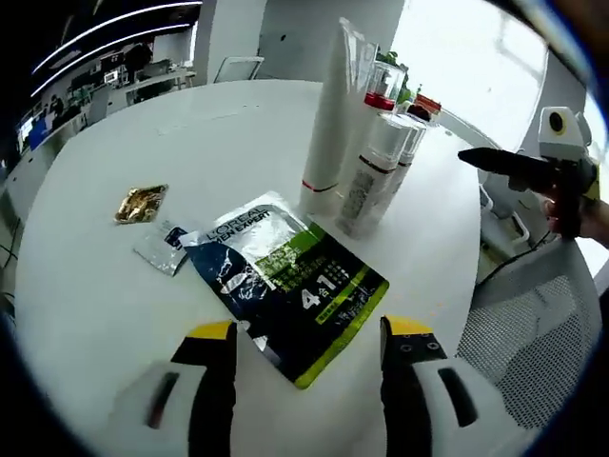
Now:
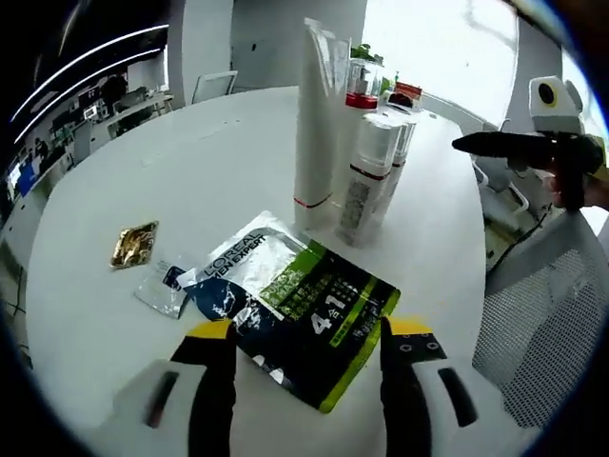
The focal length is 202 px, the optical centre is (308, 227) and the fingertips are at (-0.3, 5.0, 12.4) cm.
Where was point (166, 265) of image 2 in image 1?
[170, 225]
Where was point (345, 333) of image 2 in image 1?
[332, 313]
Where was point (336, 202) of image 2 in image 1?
[340, 193]
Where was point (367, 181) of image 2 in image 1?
[373, 172]
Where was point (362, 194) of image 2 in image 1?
[366, 185]
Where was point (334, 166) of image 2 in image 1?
[344, 158]
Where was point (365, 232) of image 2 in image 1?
[364, 224]
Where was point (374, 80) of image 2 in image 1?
[394, 84]
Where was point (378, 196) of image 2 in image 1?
[381, 190]
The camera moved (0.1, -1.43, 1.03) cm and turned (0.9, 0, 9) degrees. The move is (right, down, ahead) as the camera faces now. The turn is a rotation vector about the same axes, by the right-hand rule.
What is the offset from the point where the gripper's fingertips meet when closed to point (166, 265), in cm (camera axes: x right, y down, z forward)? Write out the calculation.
Same point in image 1: (170, 225)
Lens distortion: too large to triangulate
Depth by eye ~ 16.2 cm
Right of the camera ~ -14.3 cm
Down from the camera ~ 3.8 cm
Offset = (right, down, depth) - fingertips = (-14.3, 3.8, 16.2) - (-0.3, 5.0, 12.4) = (-14.0, -1.2, 3.8) cm
Would closing now pinch that exact spot? no
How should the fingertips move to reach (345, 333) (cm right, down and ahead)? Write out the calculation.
Same point in image 1: (332, 313)
Lens distortion: too large to triangulate
Depth by eye ~ 13.4 cm
Right of the camera ~ 2.8 cm
Down from the camera ~ 7.9 cm
Offset = (right, down, depth) - fingertips = (2.8, 7.9, 13.4) - (-0.3, 5.0, 12.4) = (3.1, 2.9, 1.0) cm
Would closing now pinch that exact spot? no
